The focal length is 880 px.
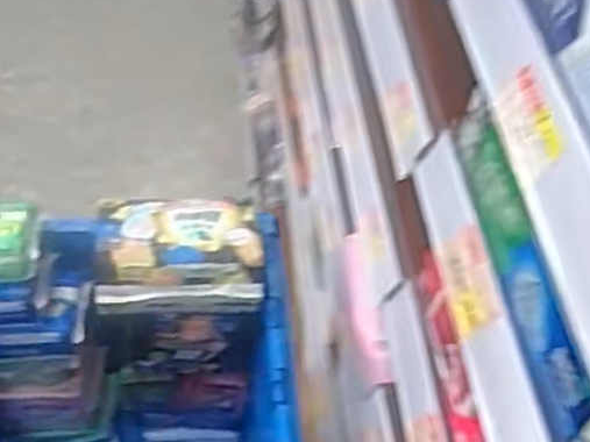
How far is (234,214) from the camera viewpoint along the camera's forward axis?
98.6 centimetres

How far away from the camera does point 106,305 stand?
0.978 metres

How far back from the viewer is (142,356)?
1.077 meters

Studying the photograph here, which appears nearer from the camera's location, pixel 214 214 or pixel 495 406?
pixel 495 406

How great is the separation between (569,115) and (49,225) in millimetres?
752

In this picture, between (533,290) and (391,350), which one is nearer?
(533,290)

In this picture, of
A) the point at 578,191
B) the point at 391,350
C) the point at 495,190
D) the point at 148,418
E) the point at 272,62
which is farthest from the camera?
the point at 272,62

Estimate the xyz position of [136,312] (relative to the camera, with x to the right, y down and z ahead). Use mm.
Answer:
(-180, 104, 990)

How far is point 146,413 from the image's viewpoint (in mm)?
1165

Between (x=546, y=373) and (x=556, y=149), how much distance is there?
0.133m

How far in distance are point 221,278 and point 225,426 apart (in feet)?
1.043

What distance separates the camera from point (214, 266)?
95.9 centimetres

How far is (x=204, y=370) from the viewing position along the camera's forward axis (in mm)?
1106

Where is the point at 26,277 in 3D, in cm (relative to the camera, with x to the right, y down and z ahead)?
(-30.4, 6.4, 97.1)

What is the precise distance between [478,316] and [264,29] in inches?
71.25

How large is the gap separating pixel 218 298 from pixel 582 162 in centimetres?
58.8

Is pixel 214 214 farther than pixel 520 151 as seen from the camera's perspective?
Yes

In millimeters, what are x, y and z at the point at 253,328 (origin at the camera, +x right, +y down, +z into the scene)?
(-50, 126, 1033)

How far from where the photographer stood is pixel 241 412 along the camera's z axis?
1168 mm

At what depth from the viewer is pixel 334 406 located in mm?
1519

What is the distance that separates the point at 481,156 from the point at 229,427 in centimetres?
70.6

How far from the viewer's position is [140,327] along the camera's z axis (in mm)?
1024

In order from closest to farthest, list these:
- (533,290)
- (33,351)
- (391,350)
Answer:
(533,290) < (391,350) < (33,351)
